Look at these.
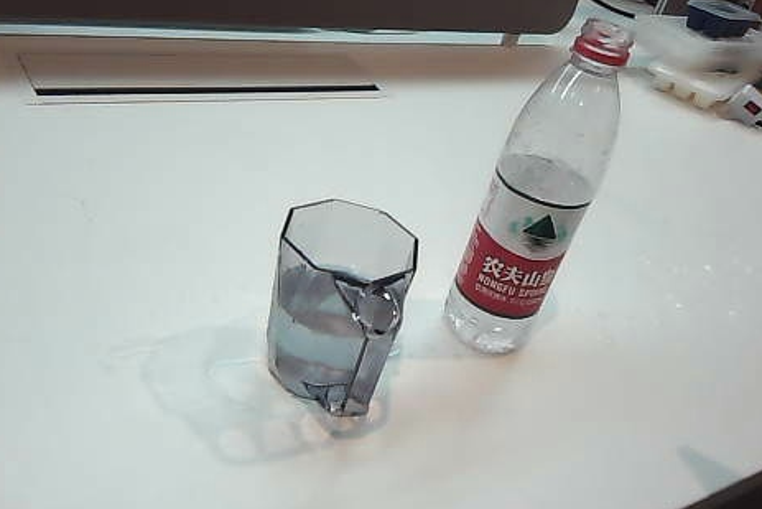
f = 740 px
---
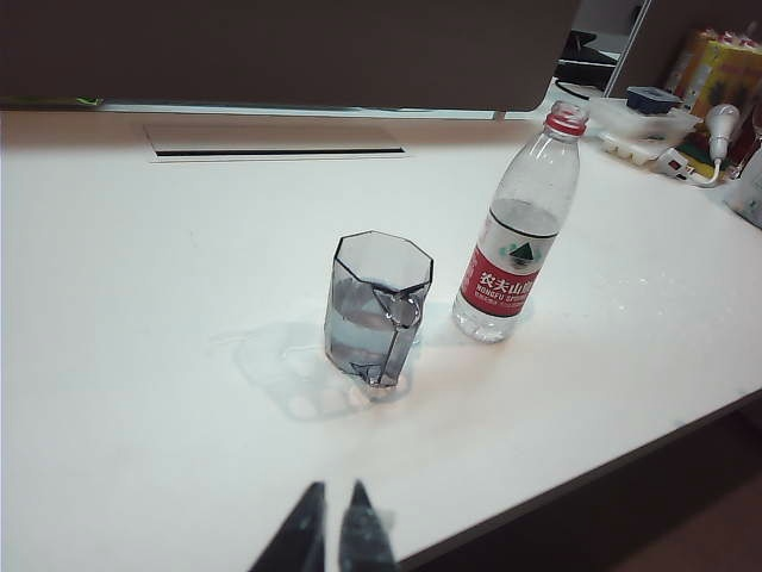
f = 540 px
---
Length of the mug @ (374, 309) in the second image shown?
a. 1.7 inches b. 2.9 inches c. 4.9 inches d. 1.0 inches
c
